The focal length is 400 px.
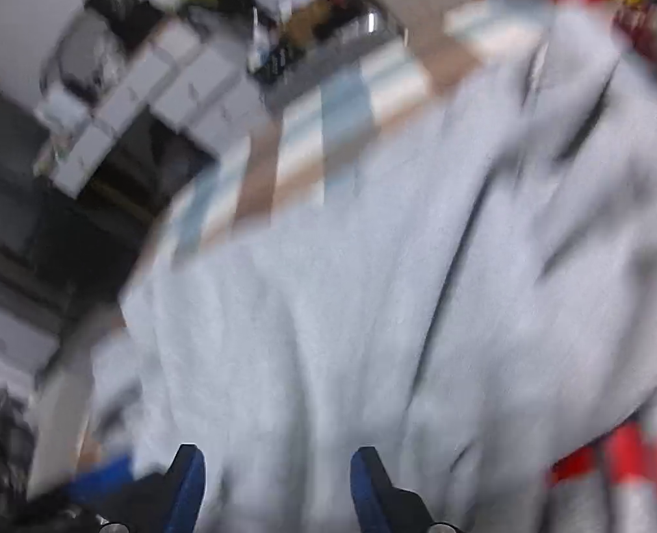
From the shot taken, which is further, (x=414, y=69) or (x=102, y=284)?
(x=102, y=284)

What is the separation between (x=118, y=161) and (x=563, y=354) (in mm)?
2149

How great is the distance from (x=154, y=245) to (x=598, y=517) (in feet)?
1.944

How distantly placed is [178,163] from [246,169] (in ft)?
4.056

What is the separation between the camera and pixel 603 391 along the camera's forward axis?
0.109 meters

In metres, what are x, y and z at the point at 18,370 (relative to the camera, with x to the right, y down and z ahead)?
(-2.274, 0.655, 2.241)

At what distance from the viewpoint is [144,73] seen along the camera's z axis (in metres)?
1.188

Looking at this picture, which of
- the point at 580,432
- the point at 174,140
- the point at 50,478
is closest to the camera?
the point at 580,432

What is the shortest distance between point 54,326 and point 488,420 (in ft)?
8.990

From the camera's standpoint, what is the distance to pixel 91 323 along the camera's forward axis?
2.028 m

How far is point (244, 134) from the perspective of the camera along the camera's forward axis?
1416mm

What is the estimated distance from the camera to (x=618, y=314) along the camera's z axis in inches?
4.68

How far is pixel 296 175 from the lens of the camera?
0.380 m

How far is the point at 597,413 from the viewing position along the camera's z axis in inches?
4.23

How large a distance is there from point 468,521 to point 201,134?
150.2cm

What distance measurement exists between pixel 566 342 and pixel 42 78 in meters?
2.145

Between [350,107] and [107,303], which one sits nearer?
[350,107]

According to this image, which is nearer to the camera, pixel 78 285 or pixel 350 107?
pixel 350 107

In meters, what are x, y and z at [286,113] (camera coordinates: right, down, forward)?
(-0.051, -0.212, 0.520)

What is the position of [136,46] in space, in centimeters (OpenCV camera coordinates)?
(-63.0, -82.8, 116.2)

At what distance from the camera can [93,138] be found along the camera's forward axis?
51.37 inches

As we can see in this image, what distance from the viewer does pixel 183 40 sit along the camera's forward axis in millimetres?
1163

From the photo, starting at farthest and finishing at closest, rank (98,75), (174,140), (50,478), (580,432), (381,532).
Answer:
(174,140), (98,75), (50,478), (580,432), (381,532)
